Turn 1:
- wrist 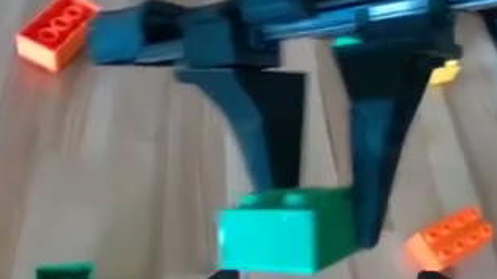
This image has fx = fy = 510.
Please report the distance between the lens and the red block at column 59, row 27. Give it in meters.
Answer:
Roughly 0.398m.
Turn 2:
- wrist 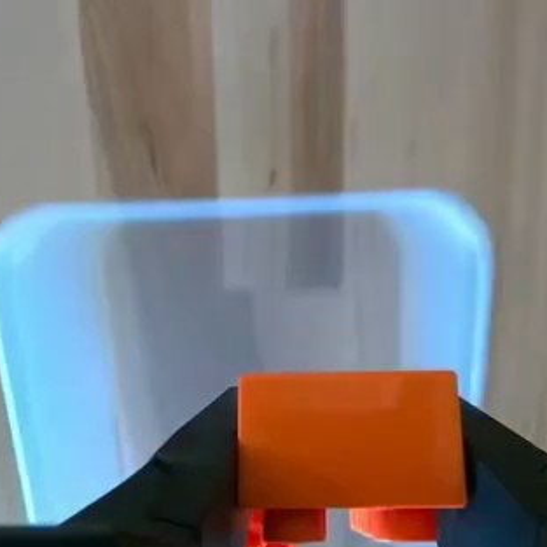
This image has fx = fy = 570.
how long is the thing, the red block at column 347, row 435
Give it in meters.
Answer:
Roughly 0.031m.
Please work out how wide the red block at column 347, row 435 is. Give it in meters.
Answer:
Roughly 0.018m.
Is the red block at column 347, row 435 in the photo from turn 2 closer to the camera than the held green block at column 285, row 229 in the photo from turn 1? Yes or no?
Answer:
Yes.
